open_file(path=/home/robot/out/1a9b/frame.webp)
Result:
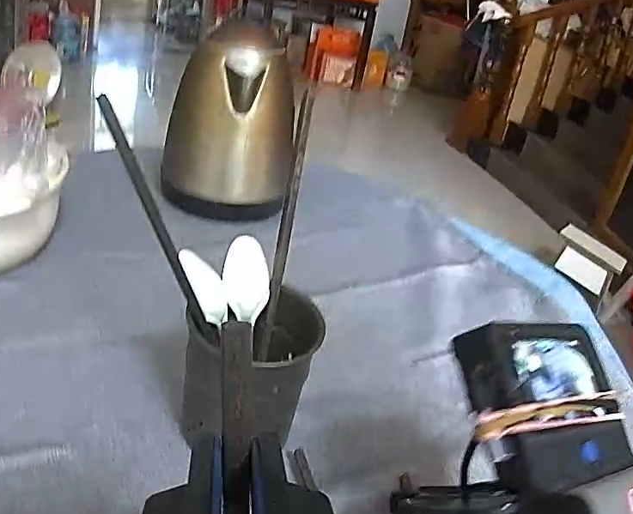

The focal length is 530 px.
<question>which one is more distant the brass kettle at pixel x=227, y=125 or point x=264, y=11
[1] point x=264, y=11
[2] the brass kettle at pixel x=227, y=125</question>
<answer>1</answer>
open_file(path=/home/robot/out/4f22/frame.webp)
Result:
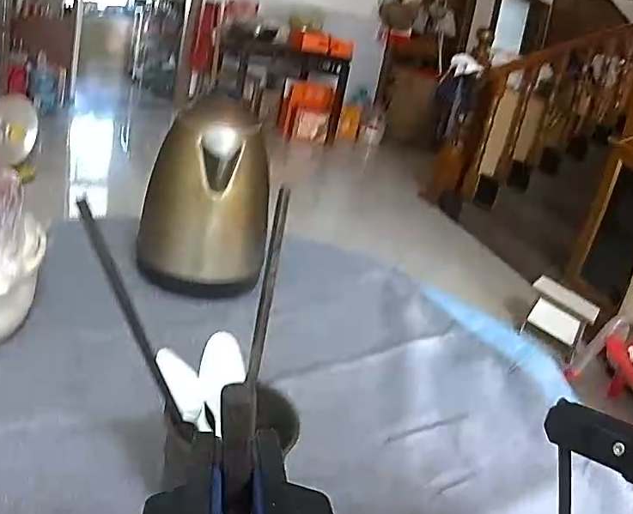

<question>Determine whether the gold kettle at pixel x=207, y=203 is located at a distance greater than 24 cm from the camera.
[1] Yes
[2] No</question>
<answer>1</answer>
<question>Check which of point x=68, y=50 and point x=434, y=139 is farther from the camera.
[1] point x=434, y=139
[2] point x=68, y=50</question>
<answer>1</answer>
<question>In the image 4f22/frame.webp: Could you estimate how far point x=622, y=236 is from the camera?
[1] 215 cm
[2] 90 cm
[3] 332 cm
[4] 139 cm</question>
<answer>1</answer>
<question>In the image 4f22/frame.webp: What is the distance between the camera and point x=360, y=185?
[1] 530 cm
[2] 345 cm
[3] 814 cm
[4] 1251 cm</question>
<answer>2</answer>
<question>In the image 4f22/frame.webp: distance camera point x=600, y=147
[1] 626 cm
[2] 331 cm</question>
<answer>2</answer>
